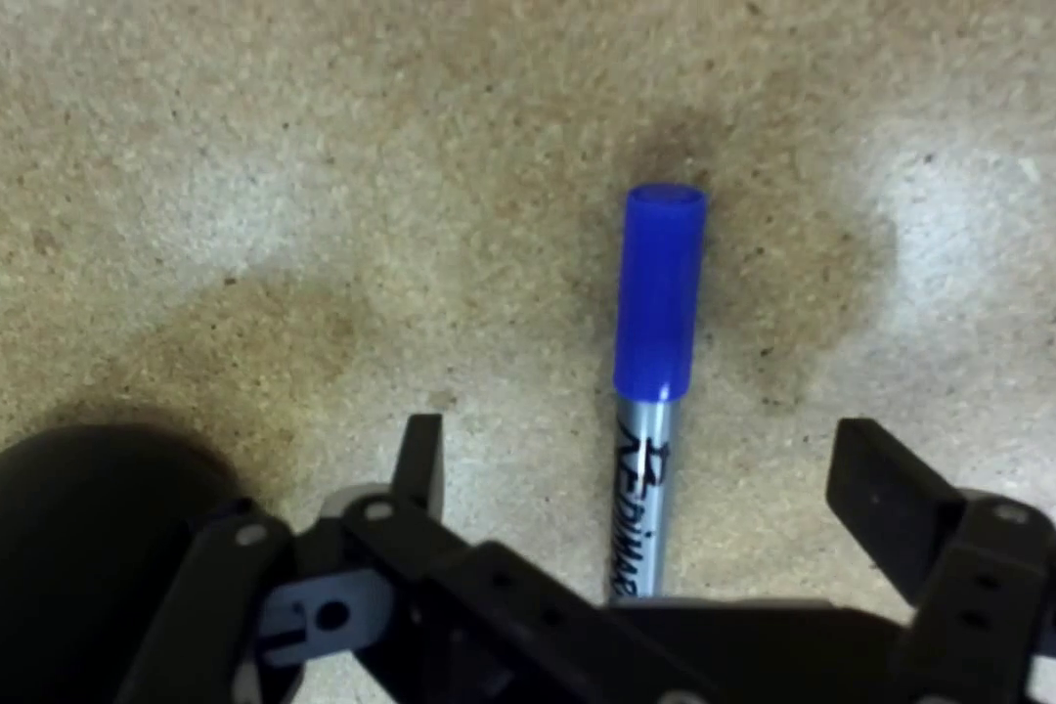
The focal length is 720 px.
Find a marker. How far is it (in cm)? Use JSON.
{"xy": [667, 206], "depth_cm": 13.8}
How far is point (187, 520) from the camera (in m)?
0.179
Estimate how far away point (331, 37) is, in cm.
14.4
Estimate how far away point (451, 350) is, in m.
0.179
